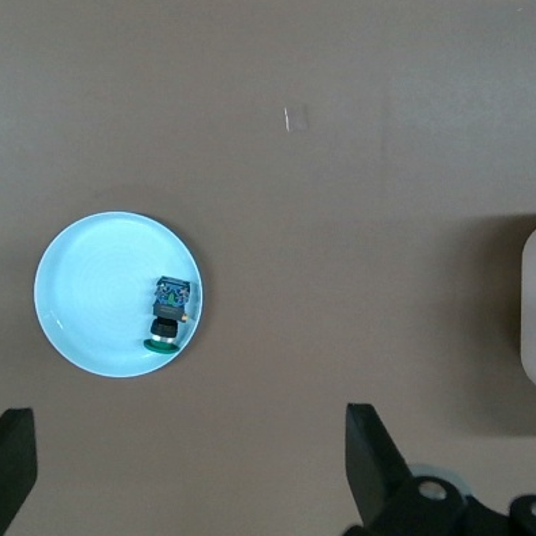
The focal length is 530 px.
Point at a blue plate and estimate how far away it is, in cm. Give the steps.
Location: (103, 265)
Endpoints: (34, 294), (201, 294)
Span in the image = 201 − 34 = 167 px
Actual span ≈ 18.3 cm
Depth = focal length × actual span / span in the image = 530 × 18.3 / 167 = 58.1 cm
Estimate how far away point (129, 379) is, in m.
0.599
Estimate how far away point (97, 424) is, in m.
0.605
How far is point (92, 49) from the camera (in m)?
0.567
